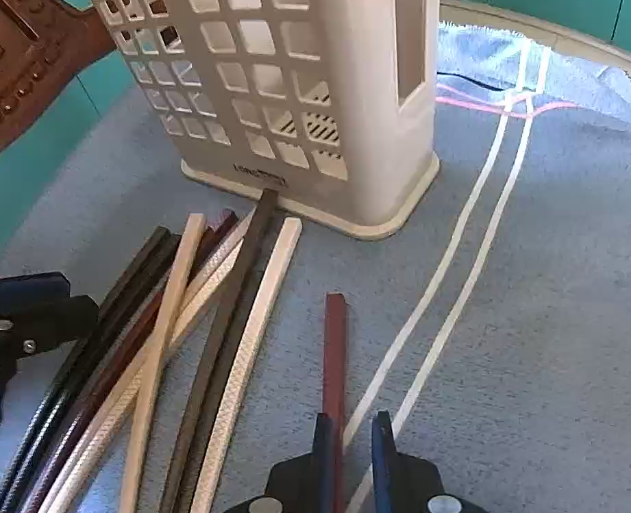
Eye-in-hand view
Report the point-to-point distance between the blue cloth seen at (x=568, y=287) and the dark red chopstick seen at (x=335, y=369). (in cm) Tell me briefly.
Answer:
Best guess: 9.3 centimetres.
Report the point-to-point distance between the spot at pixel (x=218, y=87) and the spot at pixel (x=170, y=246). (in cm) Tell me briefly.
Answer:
Best guess: 8.0 centimetres.
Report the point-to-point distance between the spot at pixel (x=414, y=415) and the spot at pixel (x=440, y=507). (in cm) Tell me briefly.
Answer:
Best guess: 6.2 centimetres.
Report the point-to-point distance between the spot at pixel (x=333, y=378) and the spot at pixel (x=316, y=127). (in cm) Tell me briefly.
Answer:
Best guess: 8.9 centimetres.
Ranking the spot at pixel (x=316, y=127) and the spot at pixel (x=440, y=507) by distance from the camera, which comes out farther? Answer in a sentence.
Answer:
The spot at pixel (x=316, y=127) is farther.
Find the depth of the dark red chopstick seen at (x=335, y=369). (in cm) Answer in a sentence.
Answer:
That's 14.4 centimetres.
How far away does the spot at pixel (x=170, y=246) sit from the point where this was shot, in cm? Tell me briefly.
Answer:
Looks like 19.2 centimetres.
